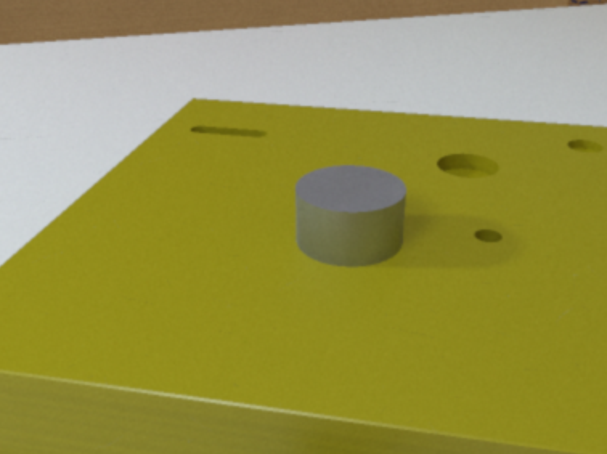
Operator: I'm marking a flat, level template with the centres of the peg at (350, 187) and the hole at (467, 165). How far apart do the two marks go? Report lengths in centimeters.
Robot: 8.0 centimetres
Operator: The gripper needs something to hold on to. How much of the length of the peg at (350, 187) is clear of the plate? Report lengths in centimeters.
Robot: 1.9 centimetres
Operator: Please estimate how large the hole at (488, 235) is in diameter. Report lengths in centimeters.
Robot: 0.9 centimetres
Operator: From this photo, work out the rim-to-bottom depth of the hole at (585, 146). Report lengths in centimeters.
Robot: 0.4 centimetres
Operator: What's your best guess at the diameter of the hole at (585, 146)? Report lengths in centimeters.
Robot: 1.5 centimetres
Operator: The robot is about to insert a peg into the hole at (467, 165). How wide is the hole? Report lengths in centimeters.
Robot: 2.5 centimetres
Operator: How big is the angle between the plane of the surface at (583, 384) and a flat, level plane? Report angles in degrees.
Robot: 0 deg
